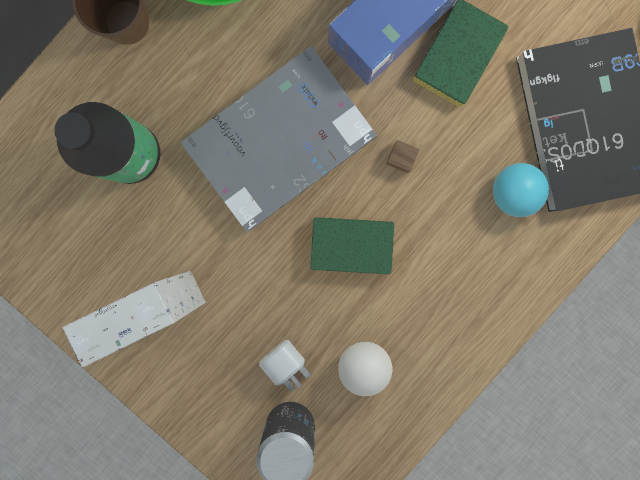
**How far off is the spot at [603, 52] from whoever took this picture? A rough figure will do. Spell it out.**
eighty-one centimetres

**What depth would a depth sensor at the camera report for the can at [287, 443]? A rough figure will do. Spell it out.**
seventy-one centimetres

**Which is further off, the bottle at [106, 144] or the sponge at [460, 53]?**
the sponge

**Check whether the distance from the camera to the book at [279, 139] is below 60 centimetres.**
no

**What is the depth value of the spot at [271, 196]? A rough figure will do. Spell it out.**
eighty-one centimetres

**In this picture, how far from the camera is the spot at [11, 285]? A rough figure will do. Spell it out.**
eighty-four centimetres

**Less than 70 centimetres from the camera: is that where the spot at [617, 400] is?**
no

**Depth reading at the spot at [466, 6]? A rough figure will do. Spell it out.**
eighty-one centimetres

